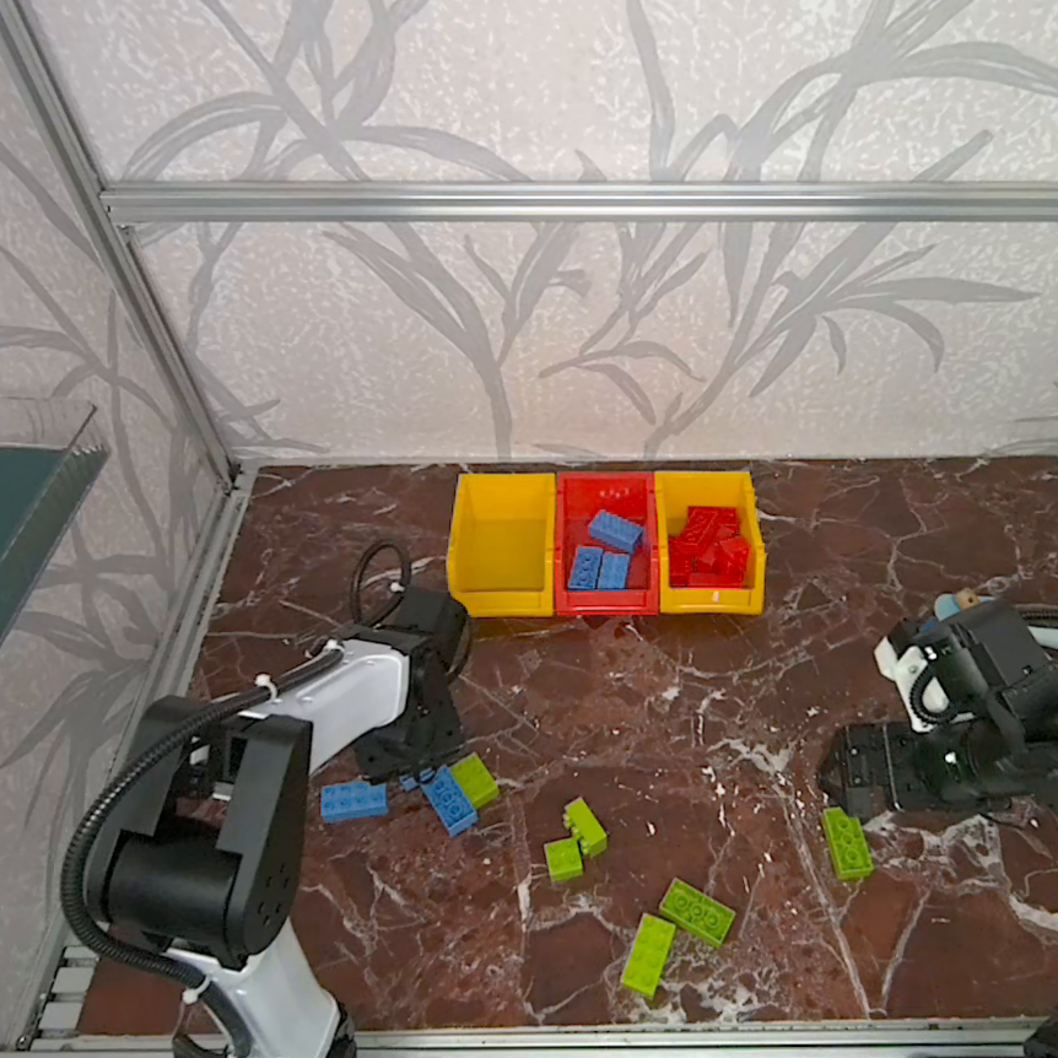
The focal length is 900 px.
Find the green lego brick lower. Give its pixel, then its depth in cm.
(685, 903), 84.1 cm
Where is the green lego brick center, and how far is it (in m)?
(581, 821), 0.887 m
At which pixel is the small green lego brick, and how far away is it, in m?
(563, 859), 0.874 m
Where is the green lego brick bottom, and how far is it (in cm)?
(649, 950), 81.7 cm
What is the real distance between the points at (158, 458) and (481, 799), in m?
0.604
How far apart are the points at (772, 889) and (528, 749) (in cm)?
28.6
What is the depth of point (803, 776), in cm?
94.0
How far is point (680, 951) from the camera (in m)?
0.834
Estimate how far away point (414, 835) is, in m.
0.905
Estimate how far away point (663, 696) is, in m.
1.005
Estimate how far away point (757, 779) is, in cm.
94.2
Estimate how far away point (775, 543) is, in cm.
115.1
